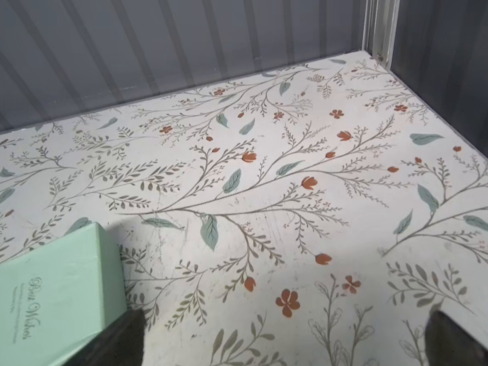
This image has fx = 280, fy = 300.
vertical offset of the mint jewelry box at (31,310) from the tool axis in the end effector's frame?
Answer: 6.7cm down
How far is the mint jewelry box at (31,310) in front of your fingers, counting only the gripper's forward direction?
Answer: 5.8cm
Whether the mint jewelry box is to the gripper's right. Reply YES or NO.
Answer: NO
